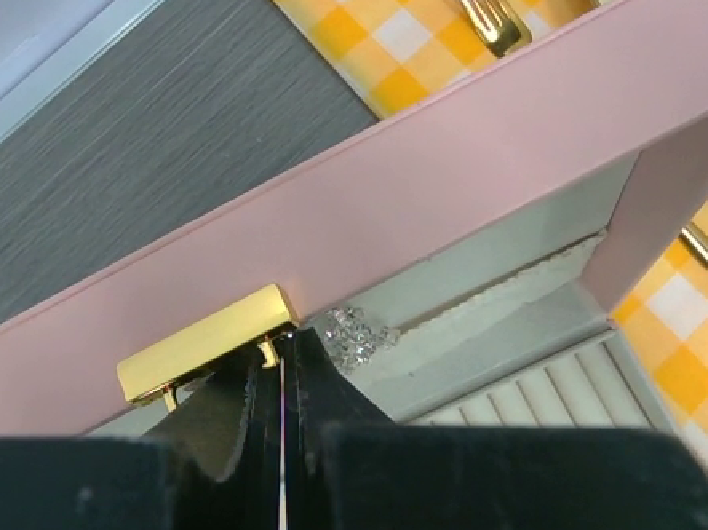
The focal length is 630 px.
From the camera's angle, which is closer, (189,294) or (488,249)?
(189,294)

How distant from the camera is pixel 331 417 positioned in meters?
0.09

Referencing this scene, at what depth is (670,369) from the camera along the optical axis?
1.080 ft

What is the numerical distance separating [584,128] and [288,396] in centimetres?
6.6

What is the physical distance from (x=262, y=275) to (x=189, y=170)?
0.27 m

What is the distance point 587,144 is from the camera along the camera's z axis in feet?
0.35

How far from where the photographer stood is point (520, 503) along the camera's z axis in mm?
33

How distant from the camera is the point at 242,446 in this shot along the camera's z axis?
0.240 ft

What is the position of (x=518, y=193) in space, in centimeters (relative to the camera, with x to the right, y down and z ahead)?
(2.7, -1.2, 10.8)

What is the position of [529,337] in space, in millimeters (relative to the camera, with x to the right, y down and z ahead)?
(73, 31, 273)

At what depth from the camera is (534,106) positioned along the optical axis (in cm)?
11.1

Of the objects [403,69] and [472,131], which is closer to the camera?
[472,131]

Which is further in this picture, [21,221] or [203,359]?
[21,221]

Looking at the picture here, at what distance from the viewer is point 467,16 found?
0.36m

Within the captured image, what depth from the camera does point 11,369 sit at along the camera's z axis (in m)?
0.12

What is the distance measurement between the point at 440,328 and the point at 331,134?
153 mm

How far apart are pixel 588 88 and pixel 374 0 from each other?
0.28 meters
